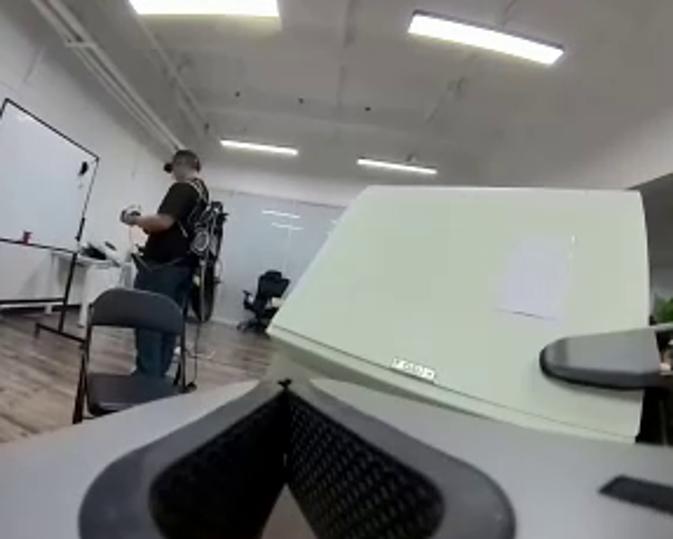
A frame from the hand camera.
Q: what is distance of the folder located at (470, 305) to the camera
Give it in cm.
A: 31.1 cm
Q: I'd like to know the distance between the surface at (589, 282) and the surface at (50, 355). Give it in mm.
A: 3258 mm
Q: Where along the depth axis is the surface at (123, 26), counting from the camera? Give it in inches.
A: 123.1 in
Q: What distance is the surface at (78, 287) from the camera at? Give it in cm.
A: 366.9 cm
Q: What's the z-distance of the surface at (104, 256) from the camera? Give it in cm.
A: 379.6 cm
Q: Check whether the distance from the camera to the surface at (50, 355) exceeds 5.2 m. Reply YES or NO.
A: NO
